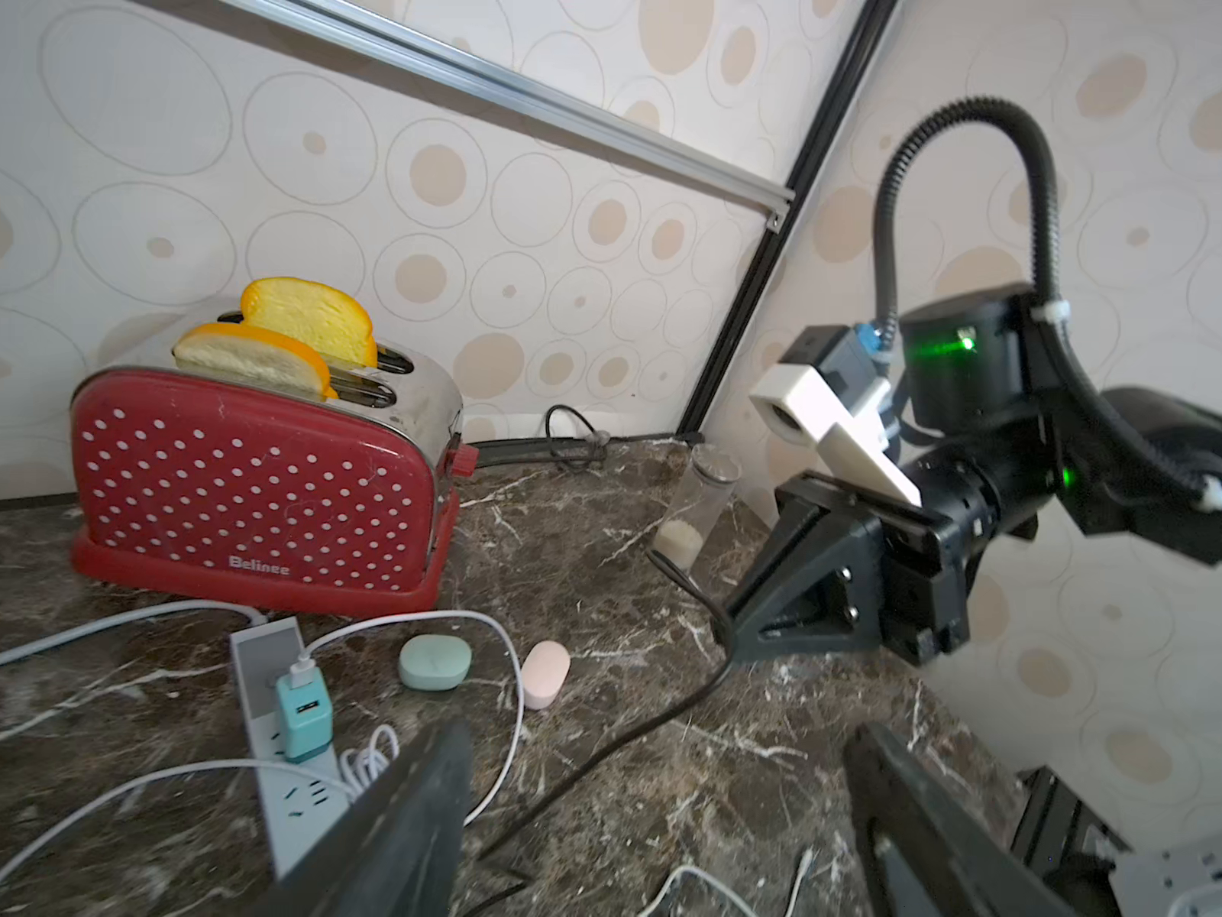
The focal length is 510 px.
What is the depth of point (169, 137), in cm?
41.5
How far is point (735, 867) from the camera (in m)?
0.438
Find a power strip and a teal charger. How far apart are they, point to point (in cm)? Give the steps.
Power strip: at (305, 807), depth ≈ 33.7 cm
Teal charger: at (305, 708), depth ≈ 34.0 cm
Difference in the image plane ≈ 5.9 cm
Depth difference = 34.0 - 33.7 = 0.3 cm
Straight-line distance = √(difference in the image plane² + depth difference²) = √(5.9² + 0.3²) = 5.9 cm
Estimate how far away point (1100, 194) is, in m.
0.585
